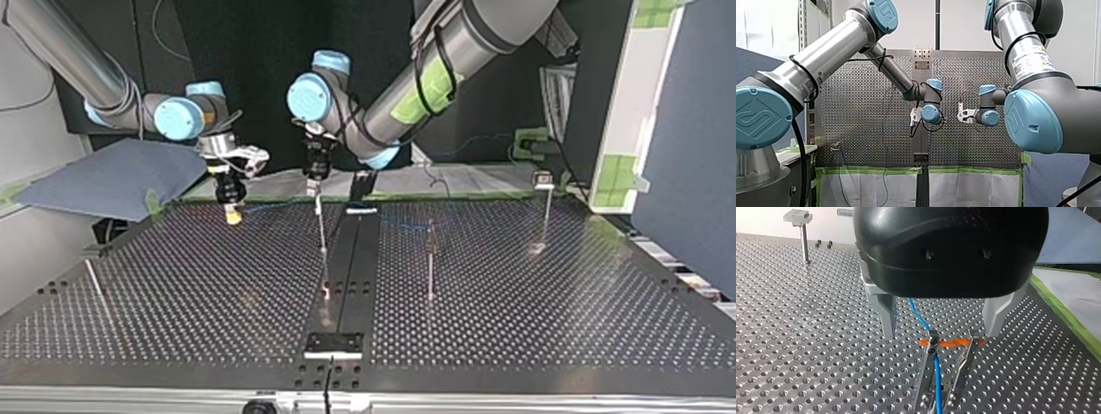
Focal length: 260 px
Pixel <861, 404> has a depth from the camera of 30.1 cm.
The clip seen at <932, 343> is at a depth of 14.9 cm.
The distance from the camera to pixel <970, 344> is 15.4 cm.
The z-distance from the camera to pixel <905, 395> is 32.5 cm.
The camera depth at pixel <1038, 316> is 54.1 cm.
Along the viewing axis, pixel <1024, 310> lies beyond pixel <867, 312> by 9.4 cm.
Measured point to point, the clip seen at <932, 343> and pixel <1024, 310> are 46.2 cm apart.
